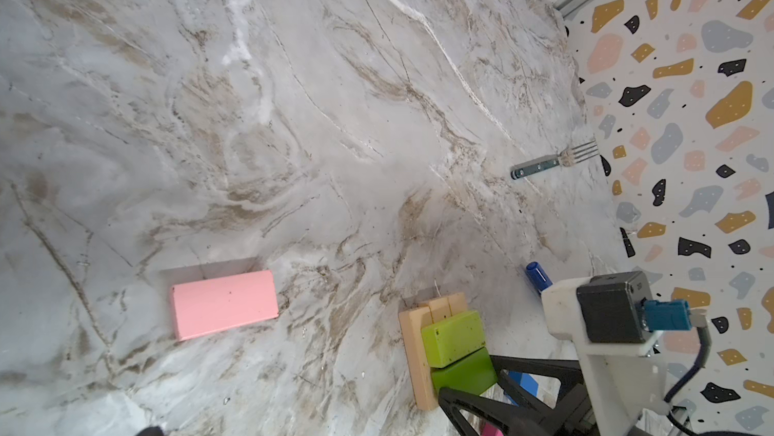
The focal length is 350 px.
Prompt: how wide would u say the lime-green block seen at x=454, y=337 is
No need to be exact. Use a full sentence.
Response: The width across the lime-green block seen at x=454, y=337 works out to 32 millimeters.

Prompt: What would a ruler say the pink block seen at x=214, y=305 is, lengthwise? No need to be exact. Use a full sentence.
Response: The estimated length of the pink block seen at x=214, y=305 is 59 millimeters.

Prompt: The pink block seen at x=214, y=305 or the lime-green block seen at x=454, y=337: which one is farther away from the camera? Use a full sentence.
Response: Of the pink block seen at x=214, y=305 and the lime-green block seen at x=454, y=337, the one with the larger depth is the lime-green block.

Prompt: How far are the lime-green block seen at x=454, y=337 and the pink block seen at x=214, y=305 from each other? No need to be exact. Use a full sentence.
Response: distance from the lime-green block seen at x=454, y=337 to the pink block seen at x=214, y=305 is roughly 190 millimeters

